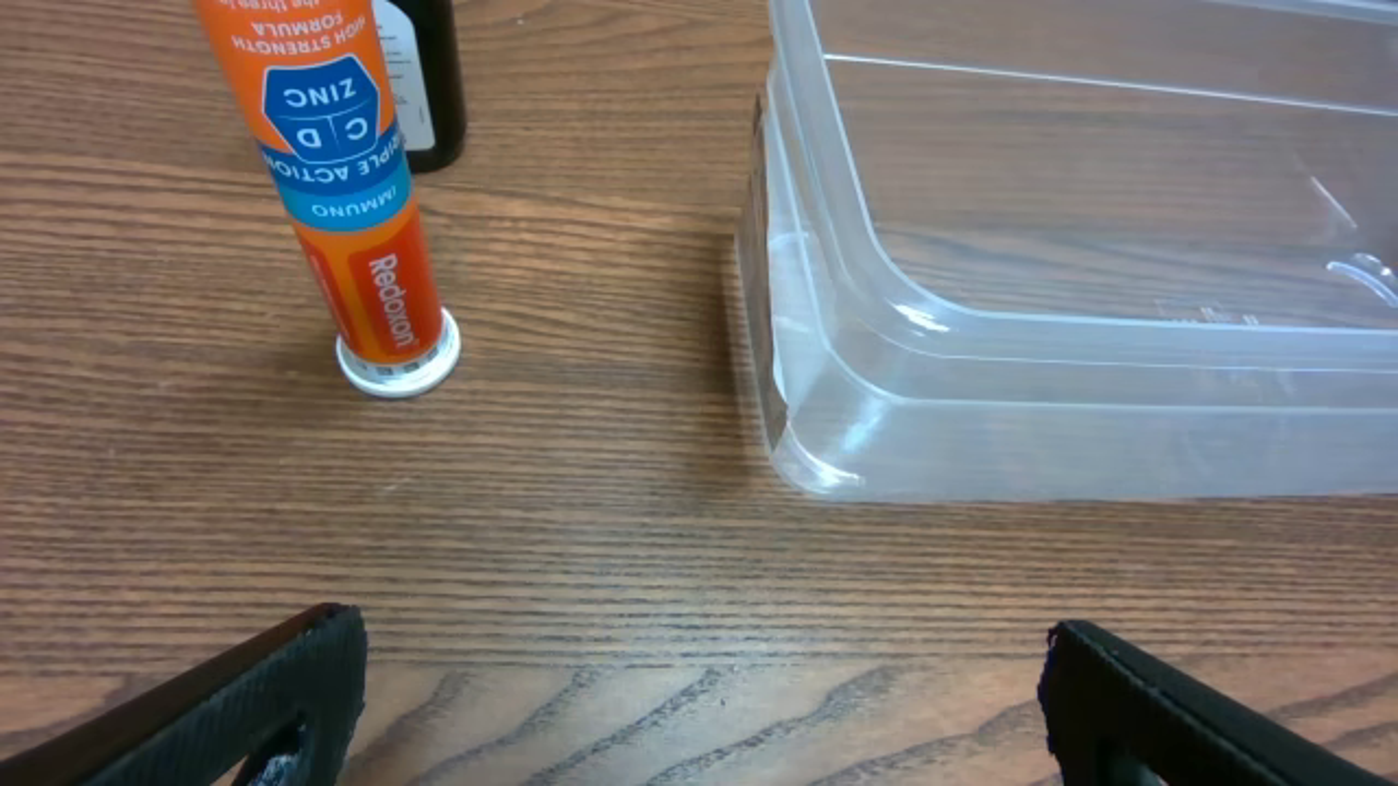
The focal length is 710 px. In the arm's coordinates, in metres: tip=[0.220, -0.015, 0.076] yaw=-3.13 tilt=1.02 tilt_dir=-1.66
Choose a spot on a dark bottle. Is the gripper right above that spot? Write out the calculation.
Dark bottle: at (420, 97)
Going straight down, the gripper lands at: (635, 729)
Error right in the picture: about -0.082 m
Error up in the picture: about 0.176 m
Picture right, in the arm's axes = (cos(yaw), sin(yaw)) = (cos(-3.13), sin(-3.13)) = (-1.000, -0.012)
Picture up, in the arm's axes = (-sin(yaw), cos(yaw)) = (0.012, -1.000)
Move = error right * picture right + error up * picture up = -0.082 * (-1.000, -0.012) + 0.176 * (0.012, -1.000) = (0.084, -0.175) m
Target = tip + move = (0.220, -0.015) + (0.084, -0.175) = (0.304, -0.190) m
Length of the move = sqrt(0.084^2 + (-0.175)^2) = 0.194 m
Lined up (within 0.02 m)? 0.194 >= 0.02, so no
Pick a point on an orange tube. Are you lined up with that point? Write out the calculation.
Orange tube: at (298, 53)
Going straight down, the gripper lands at: (635, 729)
Error right in the picture: about -0.072 m
Error up in the picture: about 0.089 m
Picture right, in the arm's axes = (cos(yaw), sin(yaw)) = (cos(-3.13), sin(-3.13)) = (-1.000, -0.012)
Picture up, in the arm's axes = (-sin(yaw), cos(yaw)) = (0.012, -1.000)
Move = error right * picture right + error up * picture up = -0.072 * (-1.000, -0.012) + 0.089 * (0.012, -1.000) = (0.073, -0.088) m
Target = tip + move = (0.220, -0.015) + (0.073, -0.088) = (0.293, -0.103) m
Length of the move = sqrt(0.073^2 + (-0.088)^2) = 0.114 m
Lined up (within 0.02 m)? 0.114 >= 0.02, so no
